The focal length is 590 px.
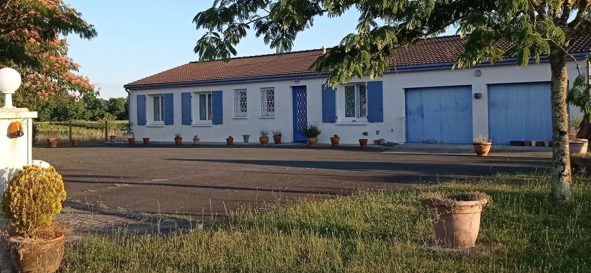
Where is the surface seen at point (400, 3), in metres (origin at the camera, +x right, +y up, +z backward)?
(1.02, 1.30, -5.79)

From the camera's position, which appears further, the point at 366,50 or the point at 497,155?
the point at 497,155

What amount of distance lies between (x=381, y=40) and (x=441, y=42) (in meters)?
16.0

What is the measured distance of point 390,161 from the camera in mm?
13975

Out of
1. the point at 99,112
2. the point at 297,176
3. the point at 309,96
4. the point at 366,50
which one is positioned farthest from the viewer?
the point at 99,112

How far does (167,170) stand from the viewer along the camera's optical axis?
486 inches

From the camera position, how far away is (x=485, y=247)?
209 inches

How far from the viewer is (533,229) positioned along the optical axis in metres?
5.96

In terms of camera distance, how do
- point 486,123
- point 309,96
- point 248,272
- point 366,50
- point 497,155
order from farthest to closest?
point 309,96
point 486,123
point 497,155
point 366,50
point 248,272

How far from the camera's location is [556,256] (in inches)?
196

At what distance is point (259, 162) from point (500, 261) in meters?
9.52

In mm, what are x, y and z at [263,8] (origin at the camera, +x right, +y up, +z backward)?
(-402, 1588, -7214)

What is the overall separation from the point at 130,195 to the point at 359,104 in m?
13.2

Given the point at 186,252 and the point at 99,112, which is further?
the point at 99,112

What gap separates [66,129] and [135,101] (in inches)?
273

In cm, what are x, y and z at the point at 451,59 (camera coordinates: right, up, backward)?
(469, 233, -1796)

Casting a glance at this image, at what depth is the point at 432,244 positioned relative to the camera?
213 inches

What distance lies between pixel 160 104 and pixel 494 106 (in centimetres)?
1444

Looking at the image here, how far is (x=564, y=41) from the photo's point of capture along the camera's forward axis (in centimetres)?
638

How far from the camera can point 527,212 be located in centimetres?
668

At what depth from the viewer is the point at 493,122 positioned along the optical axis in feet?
58.2

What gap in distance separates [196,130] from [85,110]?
25.9 m

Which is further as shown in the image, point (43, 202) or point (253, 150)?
point (253, 150)
